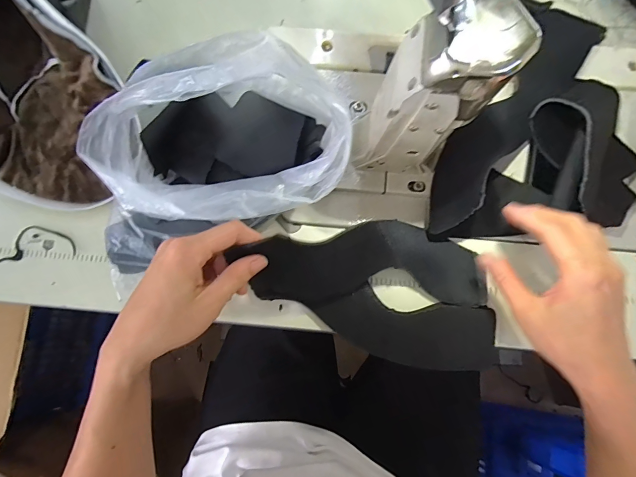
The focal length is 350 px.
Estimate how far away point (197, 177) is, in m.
0.250
